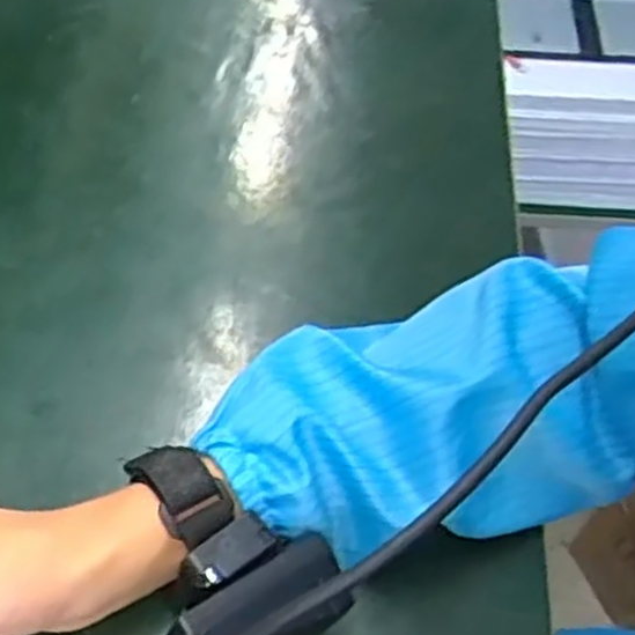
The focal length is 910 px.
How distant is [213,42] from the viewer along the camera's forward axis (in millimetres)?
602

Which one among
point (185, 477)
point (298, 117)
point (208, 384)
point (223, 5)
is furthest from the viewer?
point (223, 5)

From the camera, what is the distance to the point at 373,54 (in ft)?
1.978

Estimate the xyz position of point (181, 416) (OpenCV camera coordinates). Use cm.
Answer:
(-6.5, 4.7, 42.6)

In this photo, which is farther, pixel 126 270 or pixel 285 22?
pixel 285 22

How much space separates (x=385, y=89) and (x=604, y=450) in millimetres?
286

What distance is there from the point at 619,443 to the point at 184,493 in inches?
7.12

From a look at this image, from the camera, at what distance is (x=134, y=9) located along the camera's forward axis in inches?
24.03

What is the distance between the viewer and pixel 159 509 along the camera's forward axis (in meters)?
0.330

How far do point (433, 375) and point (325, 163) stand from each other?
0.699 feet

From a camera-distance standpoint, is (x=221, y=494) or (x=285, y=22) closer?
(x=221, y=494)

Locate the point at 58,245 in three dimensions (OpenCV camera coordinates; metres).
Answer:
(-0.141, -0.039, 0.485)

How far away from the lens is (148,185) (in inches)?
20.20

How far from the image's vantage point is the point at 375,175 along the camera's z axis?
544 mm

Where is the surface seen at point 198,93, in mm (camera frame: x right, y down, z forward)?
(-75, -139, 569)

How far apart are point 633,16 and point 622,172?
139 mm

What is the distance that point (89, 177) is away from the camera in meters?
0.515

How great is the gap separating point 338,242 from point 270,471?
194 millimetres

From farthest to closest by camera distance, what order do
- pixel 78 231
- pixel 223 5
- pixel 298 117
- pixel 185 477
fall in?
pixel 223 5 > pixel 298 117 > pixel 78 231 > pixel 185 477

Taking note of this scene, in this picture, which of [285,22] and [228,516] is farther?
[285,22]

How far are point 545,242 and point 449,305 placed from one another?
0.476 metres

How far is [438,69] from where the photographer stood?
23.53 inches

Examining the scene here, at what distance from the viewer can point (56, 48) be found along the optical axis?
58.5cm
